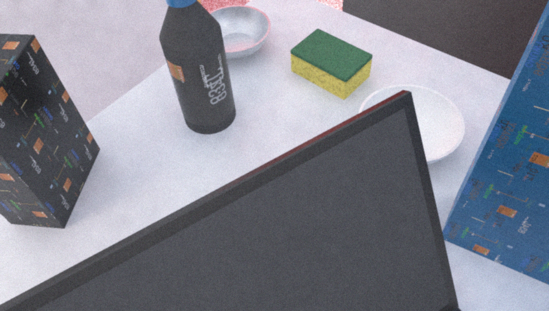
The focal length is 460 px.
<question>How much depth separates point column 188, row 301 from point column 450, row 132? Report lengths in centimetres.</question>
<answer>22.2 cm</answer>
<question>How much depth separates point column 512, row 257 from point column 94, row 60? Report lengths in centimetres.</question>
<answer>41.6 cm</answer>
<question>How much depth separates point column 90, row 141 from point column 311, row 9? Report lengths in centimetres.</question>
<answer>16.4 cm</answer>
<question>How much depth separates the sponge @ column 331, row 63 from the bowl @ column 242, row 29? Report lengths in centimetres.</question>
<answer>9.6 cm</answer>
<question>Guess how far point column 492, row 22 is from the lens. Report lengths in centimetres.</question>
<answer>76.5 cm</answer>
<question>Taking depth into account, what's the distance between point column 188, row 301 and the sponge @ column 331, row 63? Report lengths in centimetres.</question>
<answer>35.3 cm</answer>
